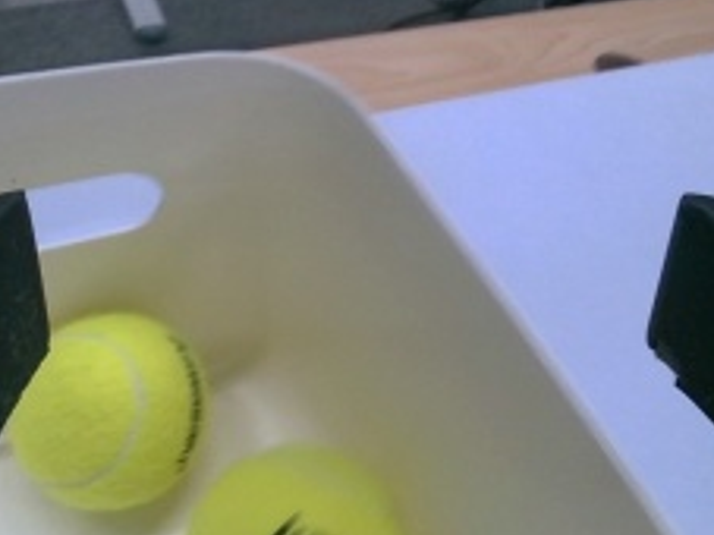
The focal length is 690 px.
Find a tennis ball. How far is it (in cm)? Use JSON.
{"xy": [108, 413], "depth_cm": 20.7}
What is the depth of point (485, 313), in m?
0.153
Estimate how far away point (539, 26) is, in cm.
53.6
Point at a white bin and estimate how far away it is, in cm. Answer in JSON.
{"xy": [294, 259], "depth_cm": 23.3}
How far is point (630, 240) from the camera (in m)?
0.375
